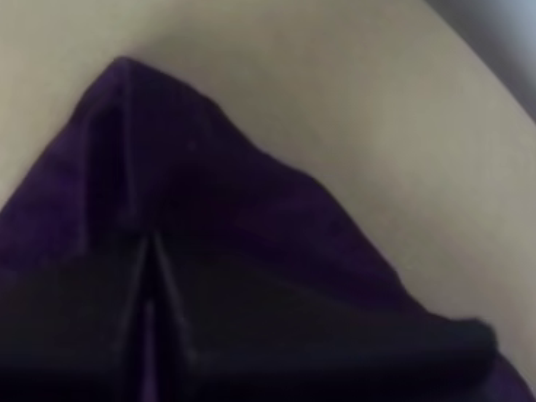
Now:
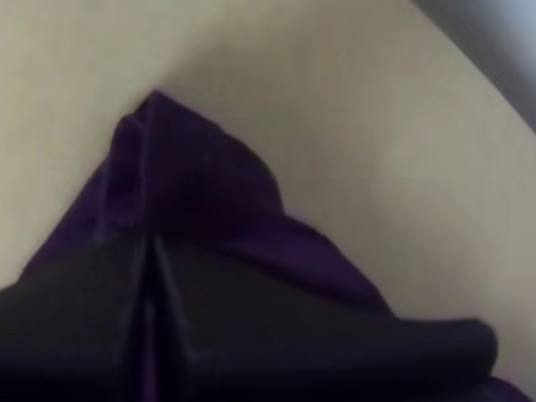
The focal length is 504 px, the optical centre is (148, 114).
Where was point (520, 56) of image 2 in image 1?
[517, 45]
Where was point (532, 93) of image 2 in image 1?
[529, 84]
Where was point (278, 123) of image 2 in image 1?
[255, 102]
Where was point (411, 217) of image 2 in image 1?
[402, 207]
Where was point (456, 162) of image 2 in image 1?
[450, 149]
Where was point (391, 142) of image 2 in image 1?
[379, 125]
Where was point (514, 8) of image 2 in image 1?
out of view
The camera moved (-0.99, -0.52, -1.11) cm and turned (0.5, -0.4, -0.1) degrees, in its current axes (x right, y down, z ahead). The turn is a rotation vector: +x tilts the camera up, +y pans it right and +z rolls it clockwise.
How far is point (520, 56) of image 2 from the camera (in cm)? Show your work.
Same point in image 1: (517, 45)
Lens distortion: too large to triangulate
Estimated depth: about 47.8 cm
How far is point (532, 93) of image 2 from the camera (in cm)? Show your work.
Same point in image 1: (529, 84)
Lens distortion: too large to triangulate
Estimated depth: about 53.0 cm
